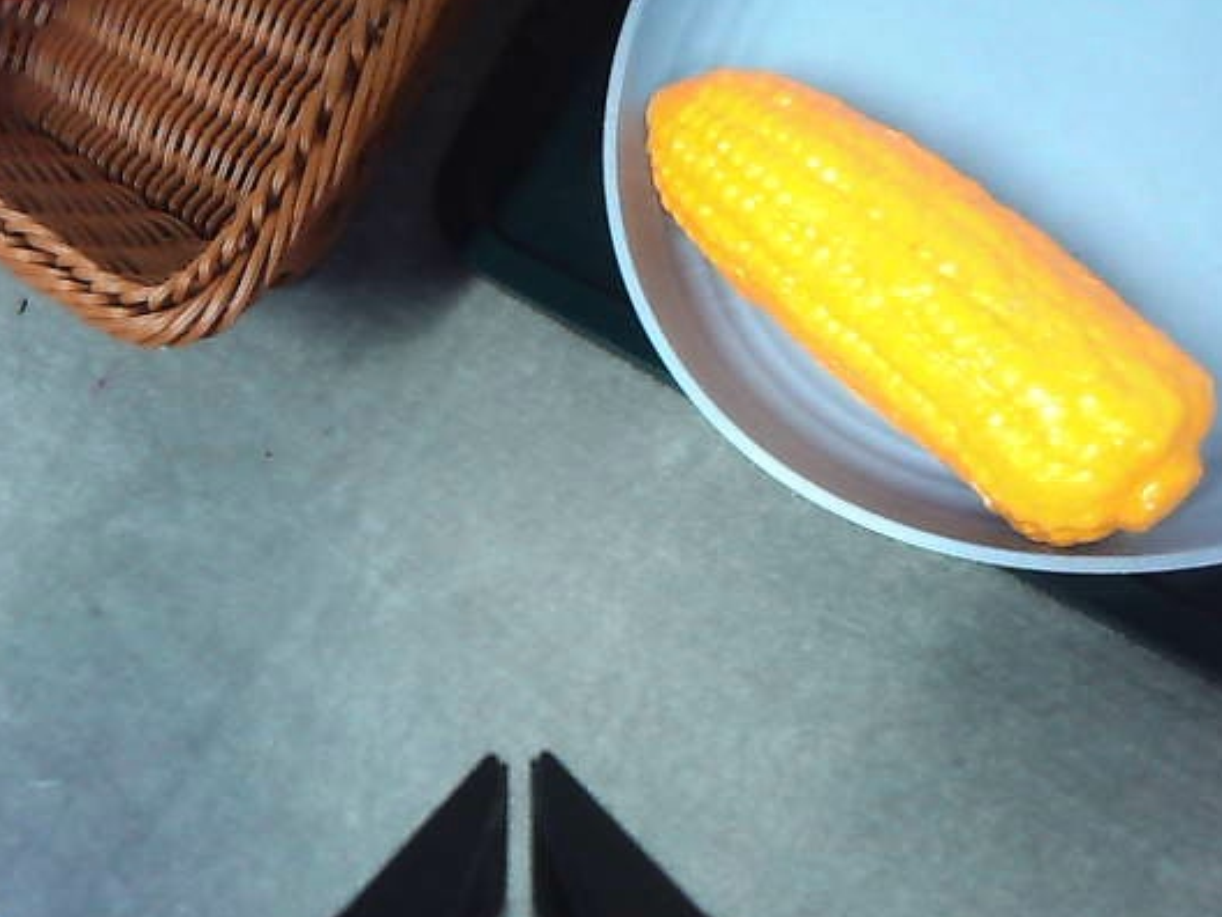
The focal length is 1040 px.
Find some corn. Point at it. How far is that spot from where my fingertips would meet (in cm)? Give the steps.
Where the fingertips would meet: pixel (522, 784), depth ≈ 12.3 cm
Corn: pixel (924, 292), depth ≈ 20.0 cm
Forward = object depth − fingertip depth = 20.0 − 12.3 = 7.7 cm
Right of the fingertips ≈ 7.7 cm
Down from the fingertips ≈ -7.6 cm
Straight-line distance = √(forward² + right² + down²) = √(7.7² + 7.7² + (-7.6)²) = 13.3 cm
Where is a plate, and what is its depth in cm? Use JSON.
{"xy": [1079, 96], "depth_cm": 23.5}
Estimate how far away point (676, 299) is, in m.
0.240
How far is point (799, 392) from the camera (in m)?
0.240
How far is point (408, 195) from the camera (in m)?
0.292
